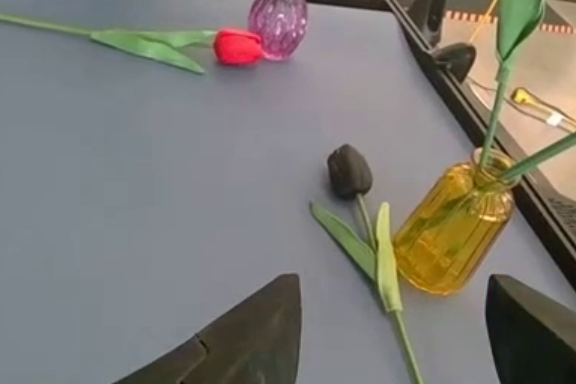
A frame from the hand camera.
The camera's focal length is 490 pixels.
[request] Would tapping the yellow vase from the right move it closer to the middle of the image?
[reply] yes
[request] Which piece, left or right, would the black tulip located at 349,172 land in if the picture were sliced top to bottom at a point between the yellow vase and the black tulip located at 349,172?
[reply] left
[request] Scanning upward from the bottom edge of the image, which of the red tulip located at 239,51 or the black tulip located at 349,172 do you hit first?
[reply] the black tulip
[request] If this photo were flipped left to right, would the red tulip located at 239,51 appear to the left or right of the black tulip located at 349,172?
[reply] right
